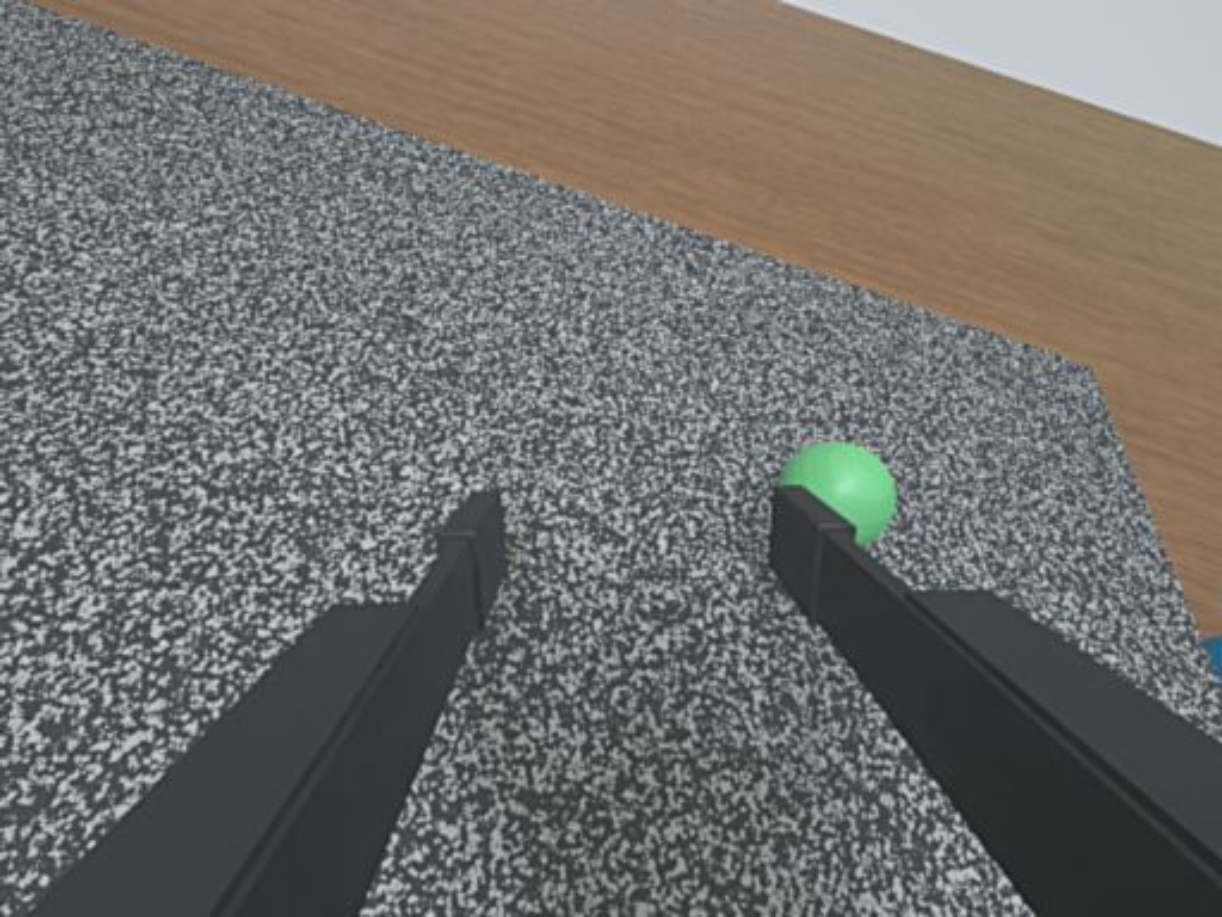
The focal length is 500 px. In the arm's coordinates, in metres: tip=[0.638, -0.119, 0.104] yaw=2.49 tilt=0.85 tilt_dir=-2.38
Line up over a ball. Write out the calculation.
Ball: pixel (846, 483)
Where the gripper would land if it went straight down: (616, 572)
Offset right in the picture ≈ 0.071 m
Offset up in the picture ≈ 0.019 m
Picture right, in the arm's axes = (cos(yaw), sin(yaw)) = (cos(2.49), sin(2.49)) = (-0.795, 0.606)
Picture up, in the arm's axes = (-sin(yaw), cos(yaw)) = (-0.606, -0.795)
Move = offset right · picture right + offset up · picture up = 0.071 · (-0.795, 0.606) + 0.019 · (-0.606, -0.795) = (-0.068, 0.028) m
New position = tip + move = (0.638, -0.119) + (-0.068, 0.028) = (0.570, -0.091) m
Distance to move = √((-0.068)² + 0.028²) = 0.074 m
Lined up before the move (within 0.02 m)? 0.074 ≥ 0.02, so no
